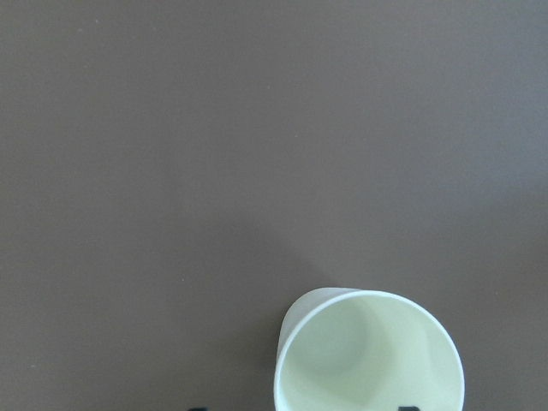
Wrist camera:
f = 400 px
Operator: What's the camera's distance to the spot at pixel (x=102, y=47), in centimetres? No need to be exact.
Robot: 24
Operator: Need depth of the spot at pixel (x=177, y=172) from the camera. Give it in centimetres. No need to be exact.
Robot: 24
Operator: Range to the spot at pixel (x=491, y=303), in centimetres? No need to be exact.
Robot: 25
